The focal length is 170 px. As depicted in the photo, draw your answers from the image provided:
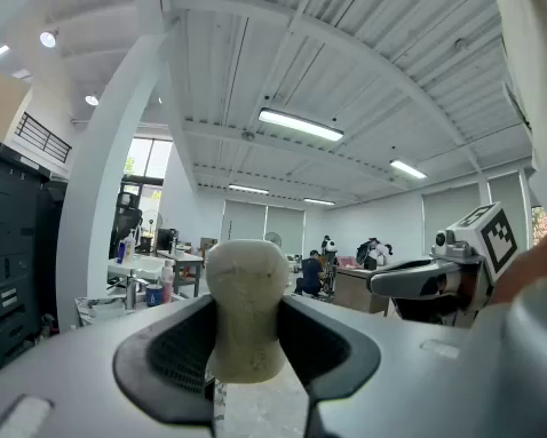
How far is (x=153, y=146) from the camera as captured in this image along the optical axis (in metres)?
5.092

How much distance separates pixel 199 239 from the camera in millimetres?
5104

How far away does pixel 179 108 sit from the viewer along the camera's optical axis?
1824 millimetres

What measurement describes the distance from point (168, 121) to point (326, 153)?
270.2 centimetres

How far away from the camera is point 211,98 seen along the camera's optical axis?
190.0 cm

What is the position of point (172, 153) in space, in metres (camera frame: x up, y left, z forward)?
(2.253, 3.376, 5.025)

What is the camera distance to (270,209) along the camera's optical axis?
239.94 inches

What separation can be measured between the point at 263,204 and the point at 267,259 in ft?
19.447

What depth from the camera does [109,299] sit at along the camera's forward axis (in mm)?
473

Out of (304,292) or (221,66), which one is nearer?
(221,66)

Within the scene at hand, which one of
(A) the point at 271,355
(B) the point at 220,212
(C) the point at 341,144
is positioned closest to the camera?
(A) the point at 271,355

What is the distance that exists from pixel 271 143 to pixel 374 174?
2422 mm

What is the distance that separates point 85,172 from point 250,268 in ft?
3.683

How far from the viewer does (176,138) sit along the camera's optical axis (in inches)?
93.24

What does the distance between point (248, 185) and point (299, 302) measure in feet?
15.197

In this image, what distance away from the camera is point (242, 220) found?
5713 millimetres

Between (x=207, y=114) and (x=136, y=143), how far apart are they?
4.919 meters

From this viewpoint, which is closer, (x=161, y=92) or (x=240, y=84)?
(x=161, y=92)

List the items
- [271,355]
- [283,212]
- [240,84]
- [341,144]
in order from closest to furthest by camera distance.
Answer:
[271,355]
[240,84]
[341,144]
[283,212]

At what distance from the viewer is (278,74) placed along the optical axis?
158.3cm

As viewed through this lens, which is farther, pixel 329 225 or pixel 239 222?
pixel 329 225

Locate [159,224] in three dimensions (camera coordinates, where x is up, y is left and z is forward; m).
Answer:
(-0.187, 3.508, 4.652)

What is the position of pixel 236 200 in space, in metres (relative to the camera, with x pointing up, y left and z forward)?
(0.619, 1.233, 5.667)
